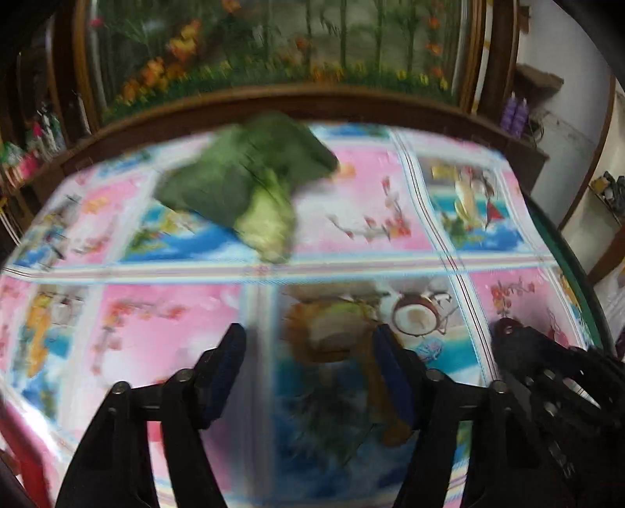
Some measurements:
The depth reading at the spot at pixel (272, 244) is 147 mm.
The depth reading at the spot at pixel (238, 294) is 143 mm.
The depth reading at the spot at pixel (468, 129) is 782 mm.
